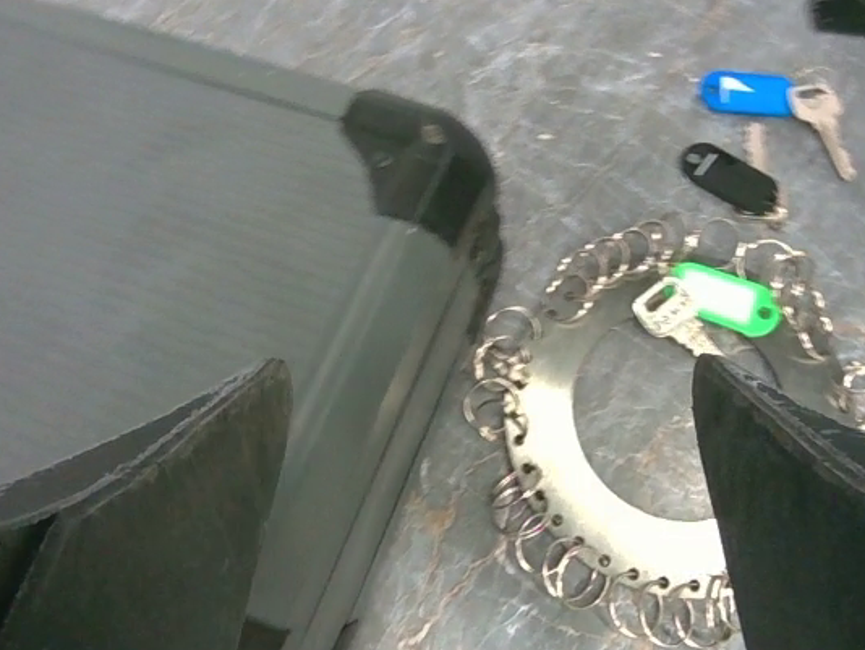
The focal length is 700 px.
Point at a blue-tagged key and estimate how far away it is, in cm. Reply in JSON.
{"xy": [747, 93], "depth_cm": 33.3}
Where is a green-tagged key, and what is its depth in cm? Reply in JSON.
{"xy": [718, 297], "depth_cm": 29.6}
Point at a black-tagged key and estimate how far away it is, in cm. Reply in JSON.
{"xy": [728, 175], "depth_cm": 31.9}
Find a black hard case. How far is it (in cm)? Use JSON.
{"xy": [44, 219], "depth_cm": 21.7}
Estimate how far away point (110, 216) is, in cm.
21.6
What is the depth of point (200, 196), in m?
0.22
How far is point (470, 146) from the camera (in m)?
0.23
